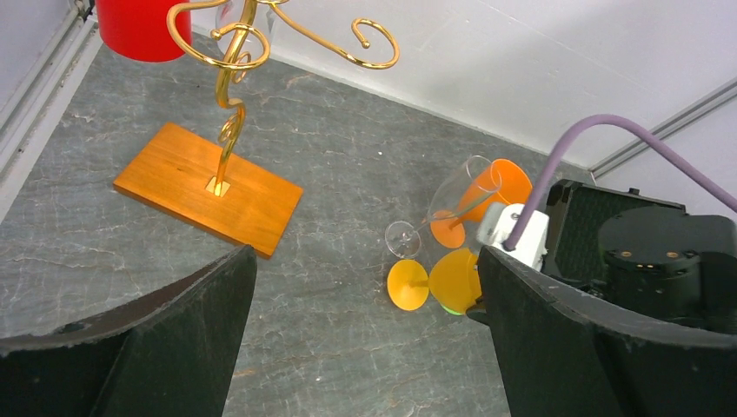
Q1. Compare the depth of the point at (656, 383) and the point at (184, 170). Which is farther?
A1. Between the point at (656, 383) and the point at (184, 170), the one lying at greater depth is the point at (184, 170).

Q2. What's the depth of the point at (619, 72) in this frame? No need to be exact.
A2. The distance between the camera and the point at (619, 72) comes out to 761 millimeters.

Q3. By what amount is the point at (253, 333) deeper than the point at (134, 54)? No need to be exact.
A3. The distance from the camera to the point at (253, 333) minus the distance to the point at (134, 54) comes out to 105 millimeters.

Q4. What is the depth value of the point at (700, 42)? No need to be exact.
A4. The point at (700, 42) lies at roughly 701 millimeters from the camera.

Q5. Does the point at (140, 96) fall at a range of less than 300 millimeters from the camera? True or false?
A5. False

